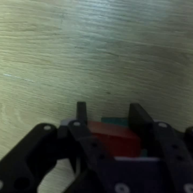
Next: point x=15, y=159 or the orange cube at x=119, y=144, which is closer to the camera? Tell me briefly.
Answer: Point x=15, y=159, it seems.
If I'm looking through this camera, how far away is point x=14, y=98? Tell me briefly.
Answer: About 23.9 centimetres from the camera.
depth of point x=118, y=136 relative to point x=146, y=173, how much more
Tell me briefly.
Answer: Approximately 6.2 centimetres.
Camera distance of point x=124, y=61? Tell me briefly.
Answer: Depth: 22.5 centimetres.
what depth is point x=23, y=57 at
Answer in a sentence.
Answer: I'd estimate 22.9 centimetres.
In this picture, how far from the camera is point x=173, y=61? Answer in a sentence.
Answer: It's about 22.4 centimetres away.
distance from the orange cube at x=119, y=144 to point x=124, y=61? Tell me briefly.
Answer: Straight line: 10.5 centimetres.
